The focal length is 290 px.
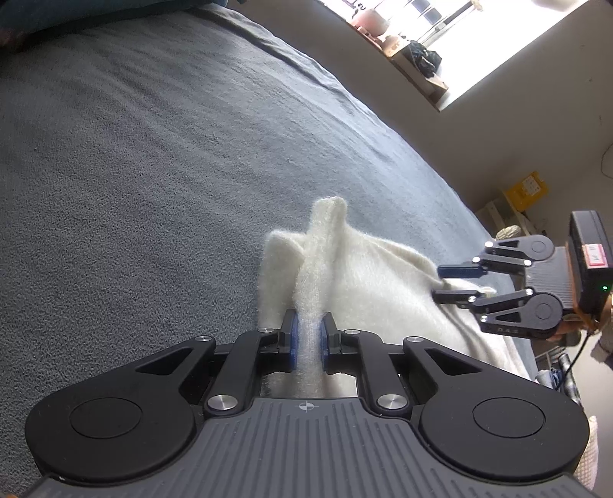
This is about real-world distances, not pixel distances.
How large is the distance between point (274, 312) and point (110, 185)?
119 millimetres

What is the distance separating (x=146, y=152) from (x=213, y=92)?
0.125 meters

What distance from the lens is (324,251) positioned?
7.62 inches

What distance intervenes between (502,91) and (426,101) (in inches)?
18.30

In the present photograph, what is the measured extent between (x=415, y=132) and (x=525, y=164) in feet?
2.703

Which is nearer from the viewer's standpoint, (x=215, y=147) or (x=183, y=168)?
(x=183, y=168)

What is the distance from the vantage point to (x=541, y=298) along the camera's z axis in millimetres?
214

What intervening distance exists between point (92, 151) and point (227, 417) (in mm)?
162

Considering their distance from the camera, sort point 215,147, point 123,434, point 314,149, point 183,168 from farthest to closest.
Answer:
point 314,149 > point 215,147 > point 183,168 > point 123,434

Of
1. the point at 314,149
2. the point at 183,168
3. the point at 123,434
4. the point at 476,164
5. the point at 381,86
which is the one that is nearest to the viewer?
the point at 123,434

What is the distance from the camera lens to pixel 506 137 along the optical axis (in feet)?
4.182

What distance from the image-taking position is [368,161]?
0.409 metres

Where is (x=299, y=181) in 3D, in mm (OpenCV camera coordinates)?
(-8, -65, 255)

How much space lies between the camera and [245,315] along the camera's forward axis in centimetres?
15.2

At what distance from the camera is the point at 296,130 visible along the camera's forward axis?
31.1cm

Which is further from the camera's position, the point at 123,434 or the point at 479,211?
the point at 479,211

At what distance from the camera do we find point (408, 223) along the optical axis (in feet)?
1.255

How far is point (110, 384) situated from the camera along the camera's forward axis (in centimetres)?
6.1

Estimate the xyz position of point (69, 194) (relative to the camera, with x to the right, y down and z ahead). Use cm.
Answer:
(-12.4, -3.0, 10.8)

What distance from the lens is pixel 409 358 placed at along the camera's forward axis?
3.56 inches

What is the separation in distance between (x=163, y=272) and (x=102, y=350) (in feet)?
0.168

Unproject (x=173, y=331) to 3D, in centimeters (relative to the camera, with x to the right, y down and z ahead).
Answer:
(-6.3, 3.7, 12.0)
